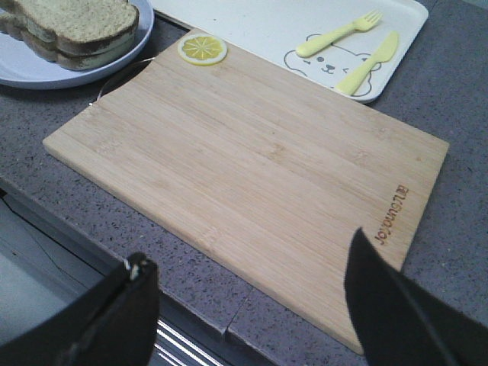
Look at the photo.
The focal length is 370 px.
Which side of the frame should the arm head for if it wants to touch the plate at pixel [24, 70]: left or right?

left

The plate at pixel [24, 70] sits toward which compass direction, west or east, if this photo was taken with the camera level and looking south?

east

